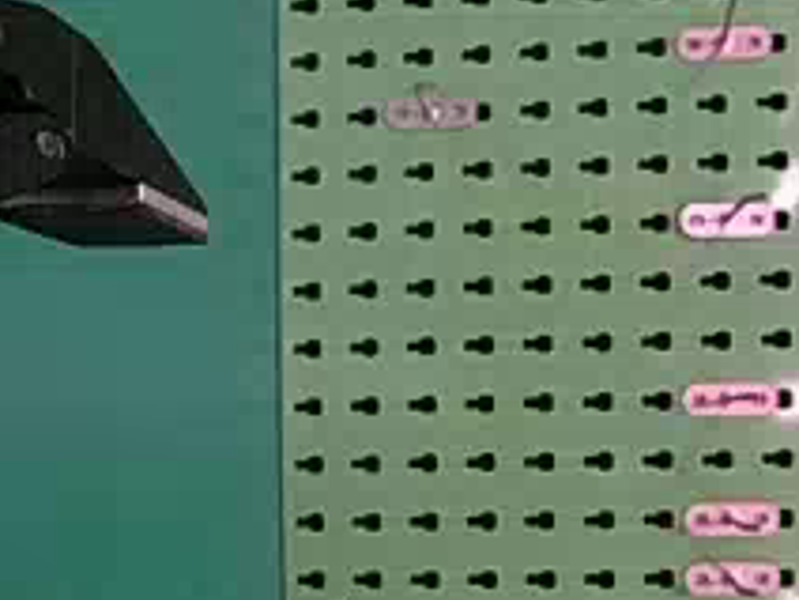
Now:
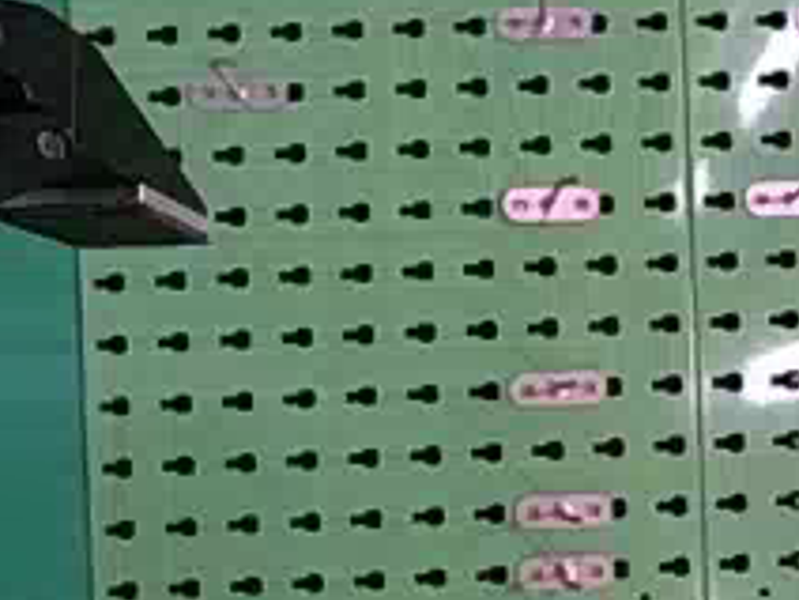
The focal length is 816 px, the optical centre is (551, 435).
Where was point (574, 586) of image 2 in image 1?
[740, 592]
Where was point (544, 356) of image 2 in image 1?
[717, 368]
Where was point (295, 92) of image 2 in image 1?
[484, 112]
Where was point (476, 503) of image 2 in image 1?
[646, 509]
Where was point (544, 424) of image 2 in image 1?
[715, 433]
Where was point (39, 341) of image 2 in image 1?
[242, 345]
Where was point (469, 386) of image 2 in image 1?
[642, 395]
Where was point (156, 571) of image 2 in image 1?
[342, 562]
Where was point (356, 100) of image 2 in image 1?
[540, 118]
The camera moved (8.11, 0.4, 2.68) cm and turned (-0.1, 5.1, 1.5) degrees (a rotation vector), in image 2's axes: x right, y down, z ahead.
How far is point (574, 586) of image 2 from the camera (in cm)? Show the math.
In image 1: (740, 592)
Lens distortion: small
With the camera's turn undone = (740, 592) rotated by (0.1, -5.1, -1.5) degrees = (669, 584)
Disparity in x = 669 − 574 = 95 px
Pixels from centre = 669 − 551 = 118 px
Depth = (focal length × move right − pixels from centre × move ahead) / disparity = (816 × 8.11 − 118 × 2.68) / 95 = (6617.76 − 316.24) / 95 = 6301.52 / 95 = 66.3 cm
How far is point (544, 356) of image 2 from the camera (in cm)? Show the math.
In image 1: (717, 368)
Lens distortion: small
With the camera's turn undone = (717, 368) rotated by (0.1, -5.1, -1.5) degrees = (641, 364)
Disparity in x = 641 − 544 = 97 px
Pixels from centre = 641 − 551 = 90 px
Depth = (focal length × move right − pixels from centre × move ahead) / disparity = (816 × 8.11 − 90 × 2.68) / 97 = (6617.76 − 241.2) / 97 = 6376.56 / 97 = 65.7 cm
